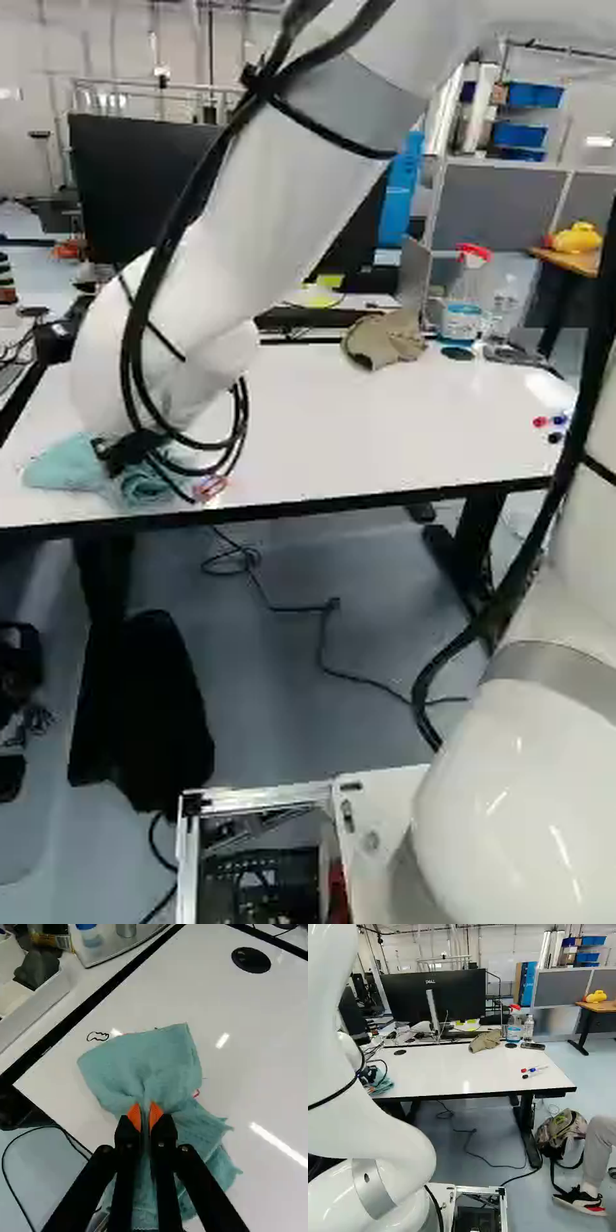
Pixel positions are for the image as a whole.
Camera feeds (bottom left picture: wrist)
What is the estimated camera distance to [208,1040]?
0.904 feet

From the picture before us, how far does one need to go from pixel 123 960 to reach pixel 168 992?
0.687 feet

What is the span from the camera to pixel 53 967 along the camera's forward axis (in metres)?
0.312

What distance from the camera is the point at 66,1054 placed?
245 mm

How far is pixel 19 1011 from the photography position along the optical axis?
0.285m

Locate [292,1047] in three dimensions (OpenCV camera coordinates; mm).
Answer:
(240, -53, 281)

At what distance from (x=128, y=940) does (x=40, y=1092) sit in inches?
18.22

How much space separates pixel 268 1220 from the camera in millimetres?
183

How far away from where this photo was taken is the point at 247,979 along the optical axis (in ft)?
1.112

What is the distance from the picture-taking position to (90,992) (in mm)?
365

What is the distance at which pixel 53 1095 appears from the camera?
219 millimetres

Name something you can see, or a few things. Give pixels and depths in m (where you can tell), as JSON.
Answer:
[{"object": "white tray", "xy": [29, 1014], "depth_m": 0.305}, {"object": "green towel", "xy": [148, 1066]}, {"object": "black scribble", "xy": [98, 1037], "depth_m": 0.262}]

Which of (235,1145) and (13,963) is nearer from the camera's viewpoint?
(235,1145)

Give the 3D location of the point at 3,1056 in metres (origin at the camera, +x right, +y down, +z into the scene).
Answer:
(-0.309, -0.045, 0.291)

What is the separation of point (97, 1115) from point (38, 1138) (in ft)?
3.159

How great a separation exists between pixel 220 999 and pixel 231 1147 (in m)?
0.269

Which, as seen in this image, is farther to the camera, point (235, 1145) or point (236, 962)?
point (236, 962)

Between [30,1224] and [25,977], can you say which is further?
[30,1224]
